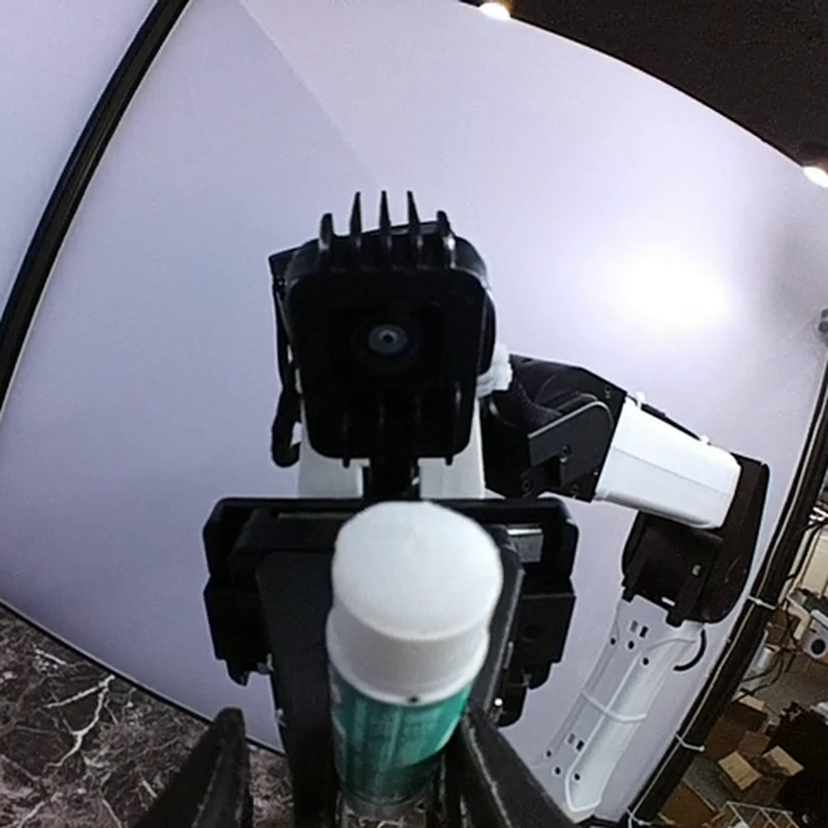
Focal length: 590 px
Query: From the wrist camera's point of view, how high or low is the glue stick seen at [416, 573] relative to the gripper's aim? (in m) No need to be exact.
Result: Up by 0.05 m
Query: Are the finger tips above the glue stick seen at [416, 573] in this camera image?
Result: No
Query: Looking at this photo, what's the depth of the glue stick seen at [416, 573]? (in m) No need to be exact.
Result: 0.06 m
